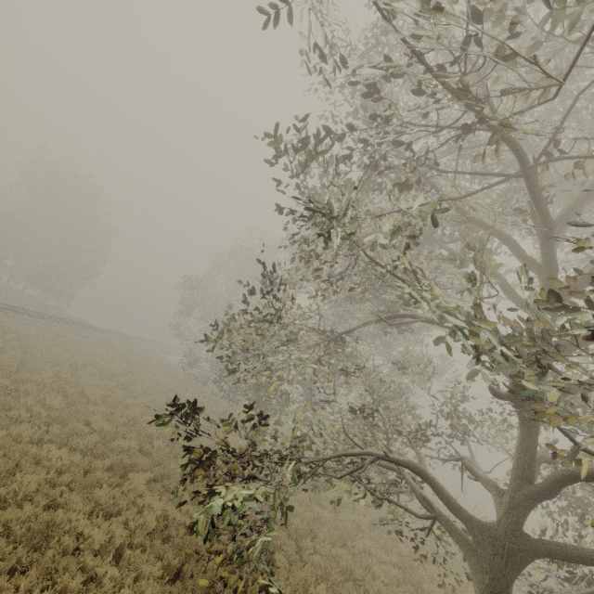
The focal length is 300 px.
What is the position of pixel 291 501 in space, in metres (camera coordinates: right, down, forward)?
(-0.20, 7.95, 11.54)

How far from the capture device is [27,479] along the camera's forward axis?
6074 mm

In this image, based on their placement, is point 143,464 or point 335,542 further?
point 335,542

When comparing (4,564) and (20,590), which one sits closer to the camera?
(20,590)

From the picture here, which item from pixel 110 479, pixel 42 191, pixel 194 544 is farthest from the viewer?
pixel 42 191

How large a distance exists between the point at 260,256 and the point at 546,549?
2752cm

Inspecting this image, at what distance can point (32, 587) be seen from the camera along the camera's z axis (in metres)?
4.61

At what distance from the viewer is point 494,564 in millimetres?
4875

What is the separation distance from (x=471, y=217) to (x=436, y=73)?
3.71 metres

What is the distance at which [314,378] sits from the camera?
28.4 feet

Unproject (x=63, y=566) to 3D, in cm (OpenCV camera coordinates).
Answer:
(-395, 456, 503)

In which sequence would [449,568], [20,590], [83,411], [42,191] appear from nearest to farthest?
[20,590] → [83,411] → [449,568] → [42,191]

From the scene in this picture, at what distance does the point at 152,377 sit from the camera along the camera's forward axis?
77.2 ft

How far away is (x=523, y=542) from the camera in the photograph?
4.79 m

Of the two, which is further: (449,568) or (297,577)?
(449,568)

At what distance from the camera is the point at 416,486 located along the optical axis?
674cm

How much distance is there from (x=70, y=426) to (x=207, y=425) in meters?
8.31

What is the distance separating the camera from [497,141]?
3508 mm

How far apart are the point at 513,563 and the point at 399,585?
23.0ft

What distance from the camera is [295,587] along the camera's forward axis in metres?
6.59

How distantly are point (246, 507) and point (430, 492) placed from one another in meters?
30.3
